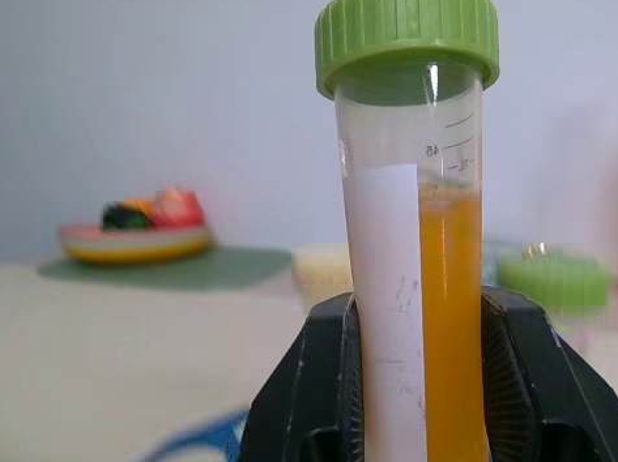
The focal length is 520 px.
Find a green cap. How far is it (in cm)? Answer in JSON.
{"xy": [365, 25], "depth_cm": 7.5}
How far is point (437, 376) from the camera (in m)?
0.088
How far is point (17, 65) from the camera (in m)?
0.814
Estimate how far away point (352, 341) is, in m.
0.086
